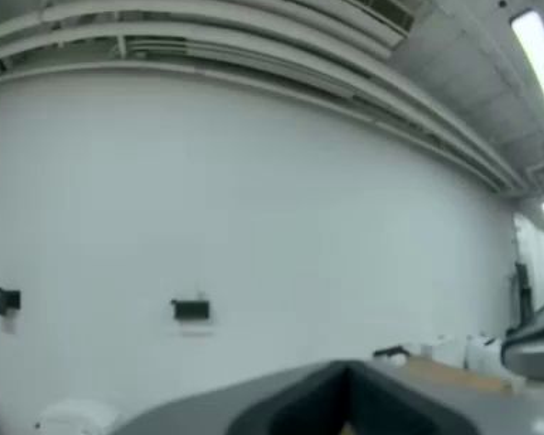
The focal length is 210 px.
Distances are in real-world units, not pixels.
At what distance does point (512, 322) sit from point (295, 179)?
361.9 cm

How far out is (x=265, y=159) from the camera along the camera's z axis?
1347 millimetres

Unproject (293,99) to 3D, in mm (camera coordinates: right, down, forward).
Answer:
(121, -877, 1547)

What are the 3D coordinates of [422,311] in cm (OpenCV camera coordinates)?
(115.8, 72.7, 127.4)

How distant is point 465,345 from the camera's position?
1.23m

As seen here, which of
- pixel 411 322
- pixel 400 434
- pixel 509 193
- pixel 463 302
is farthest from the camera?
pixel 509 193

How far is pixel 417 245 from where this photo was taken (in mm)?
1436

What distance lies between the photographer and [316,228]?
128.6 cm

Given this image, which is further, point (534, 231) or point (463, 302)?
point (534, 231)

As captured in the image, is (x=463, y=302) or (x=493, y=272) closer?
(x=463, y=302)

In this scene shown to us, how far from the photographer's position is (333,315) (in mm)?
1145

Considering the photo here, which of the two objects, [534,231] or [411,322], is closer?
[411,322]

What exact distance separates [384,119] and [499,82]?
115.1 centimetres

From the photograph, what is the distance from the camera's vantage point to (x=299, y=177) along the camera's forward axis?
136.1 centimetres

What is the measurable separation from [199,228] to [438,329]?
6.410ft

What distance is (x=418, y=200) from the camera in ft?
5.17

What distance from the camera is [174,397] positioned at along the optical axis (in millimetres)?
866

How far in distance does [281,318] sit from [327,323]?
29.0cm

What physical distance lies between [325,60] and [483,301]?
2838mm

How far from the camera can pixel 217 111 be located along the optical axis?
137.8cm

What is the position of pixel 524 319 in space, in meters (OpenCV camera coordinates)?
(3.392, 1.311, 1.341)

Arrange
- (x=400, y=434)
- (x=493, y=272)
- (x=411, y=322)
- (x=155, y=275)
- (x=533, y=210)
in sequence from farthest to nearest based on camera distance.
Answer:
(x=533, y=210) > (x=493, y=272) > (x=411, y=322) > (x=155, y=275) > (x=400, y=434)

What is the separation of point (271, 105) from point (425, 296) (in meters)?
1.88
